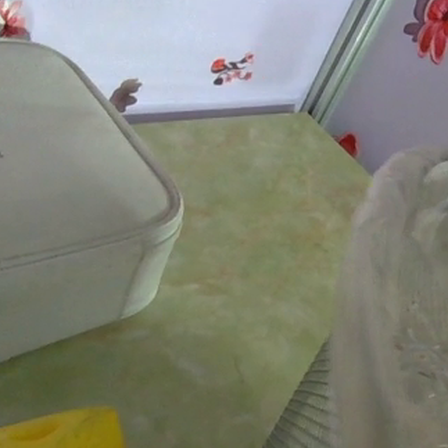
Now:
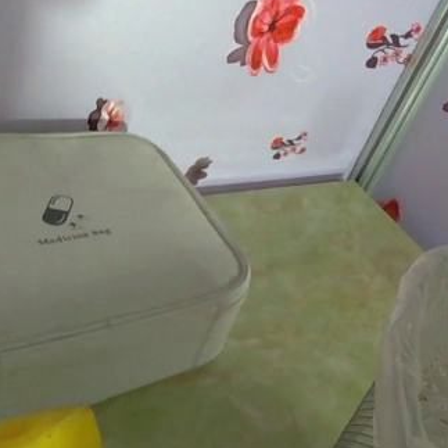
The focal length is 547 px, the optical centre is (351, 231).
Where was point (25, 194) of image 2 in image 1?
out of view
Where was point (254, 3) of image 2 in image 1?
out of view
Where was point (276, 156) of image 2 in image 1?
[217, 81]
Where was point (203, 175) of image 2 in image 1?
[131, 101]
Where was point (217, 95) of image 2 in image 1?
[142, 1]
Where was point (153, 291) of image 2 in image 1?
[58, 227]
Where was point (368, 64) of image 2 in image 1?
out of view
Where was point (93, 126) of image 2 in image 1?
out of view
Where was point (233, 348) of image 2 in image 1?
[168, 295]
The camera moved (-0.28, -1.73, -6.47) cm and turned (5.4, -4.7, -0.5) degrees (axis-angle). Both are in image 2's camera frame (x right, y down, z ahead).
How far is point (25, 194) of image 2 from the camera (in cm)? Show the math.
In image 1: out of view, so can't triangulate
Depth ≈ 42.0 cm
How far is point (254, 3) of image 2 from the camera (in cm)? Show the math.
In image 1: out of view, so can't triangulate
Depth ≈ 56.8 cm
